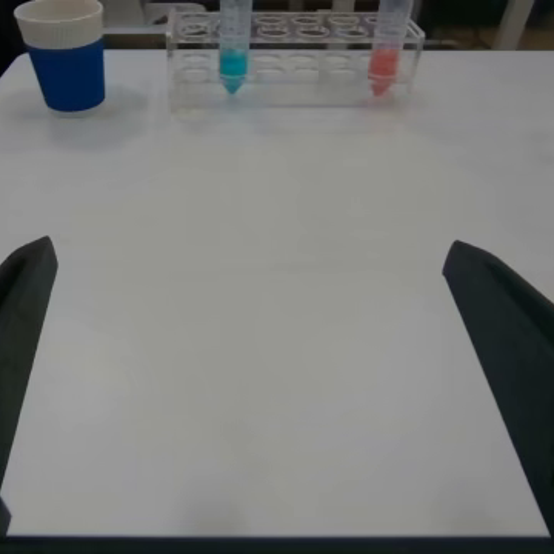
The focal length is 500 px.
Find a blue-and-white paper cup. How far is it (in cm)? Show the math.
Position in the image: (60, 23)
Edge pixels: (29, 56), (101, 55)
Size in pixels = sqrt((101 - 29)^2 + (56 - 55)^2) = 72 px
Actual size ≈ 6.4 cm
Depth = focal length * actual size / size in pixels = 500 * 6.4 / 72 = 44.4 cm
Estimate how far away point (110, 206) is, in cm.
38.0
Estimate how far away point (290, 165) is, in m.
0.423
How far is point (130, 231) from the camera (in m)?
0.359
